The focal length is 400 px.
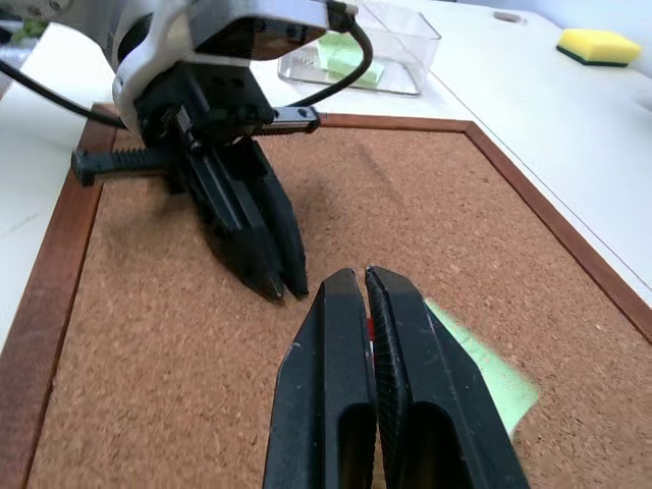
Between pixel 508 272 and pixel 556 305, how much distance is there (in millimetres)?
28

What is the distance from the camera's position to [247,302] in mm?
172

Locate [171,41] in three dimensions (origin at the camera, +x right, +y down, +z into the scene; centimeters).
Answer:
(-5.9, -8.1, 15.7)

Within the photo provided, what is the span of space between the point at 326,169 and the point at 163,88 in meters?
0.113

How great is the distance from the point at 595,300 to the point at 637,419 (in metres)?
0.065

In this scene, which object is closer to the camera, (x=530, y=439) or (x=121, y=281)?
(x=530, y=439)

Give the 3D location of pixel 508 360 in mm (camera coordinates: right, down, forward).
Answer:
(82, 51, 172)

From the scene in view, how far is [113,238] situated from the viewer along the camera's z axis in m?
0.186

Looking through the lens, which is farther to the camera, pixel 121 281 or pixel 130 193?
pixel 130 193

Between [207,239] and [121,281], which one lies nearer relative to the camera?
[121,281]

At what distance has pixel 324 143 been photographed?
0.280m

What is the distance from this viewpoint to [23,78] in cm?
22.4

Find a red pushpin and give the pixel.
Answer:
(370, 327)

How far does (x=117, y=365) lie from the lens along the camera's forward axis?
0.143m

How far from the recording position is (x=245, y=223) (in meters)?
0.166

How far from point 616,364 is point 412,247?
10.8cm

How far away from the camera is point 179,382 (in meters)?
0.142

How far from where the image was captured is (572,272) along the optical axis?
222 millimetres
